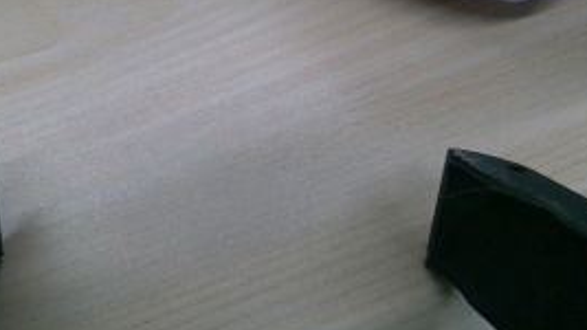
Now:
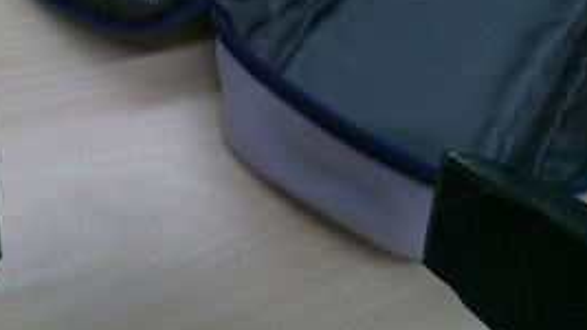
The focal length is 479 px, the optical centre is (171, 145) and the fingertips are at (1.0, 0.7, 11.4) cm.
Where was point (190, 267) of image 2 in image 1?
[211, 41]
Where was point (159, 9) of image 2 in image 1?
out of view
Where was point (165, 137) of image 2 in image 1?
out of view
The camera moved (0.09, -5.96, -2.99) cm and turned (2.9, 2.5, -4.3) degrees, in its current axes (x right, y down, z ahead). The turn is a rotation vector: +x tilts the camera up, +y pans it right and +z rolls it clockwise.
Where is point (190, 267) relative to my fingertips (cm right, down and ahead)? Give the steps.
Match in image 1: (211, 41)
Lens distortion: small
With the camera's turn undone = (211, 41) rotated by (-2.9, -2.5, 4.3) degrees = (196, 69)
Shift in y = 69 - 267 = -198 px
Pixels from centre = 69 - 145 = -76 px
Depth = (focal length * move down - pixels from centre * move ahead) / shift = (479 * (-5.96) - (-76) * (-2.99)) / (-198) = (-2854.84 - 227.24) / (-198) = -3082.08 / (-198) = 15.6 cm
Right of the camera = (x - centre x) * depth / focal length = (190 - 171) * 15.6 / 479 = 0.6 cm
Down from the camera = (y - centre y) * depth / focal length = (267 - 145) * 15.6 / 479 = 4.0 cm
Offset = (right, down, depth) - fingertips = (0.6, 4.0, 15.6) - (1.0, 0.7, 11.4) = (-0.4, 3.3, 4.2) cm
Would the fingertips close on that exact spot? no
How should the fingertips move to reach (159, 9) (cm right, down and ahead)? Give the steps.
Match in image 1: out of view, so can't triangulate
Depth: about 16.9 cm
Right of the camera = (x - centre x) * depth / focal length = (159 - 171) * 16.9 / 479 = -0.4 cm
Down from the camera = (y - centre y) * depth / focal length = (9 - 145) * 16.9 / 479 = -4.8 cm
Offset = (right, down, depth) - fingertips = (-0.4, -4.8, 16.9) - (1.0, 0.7, 11.4) = (-1.4, -5.5, 5.5) cm
Would the fingertips close on that exact spot? no
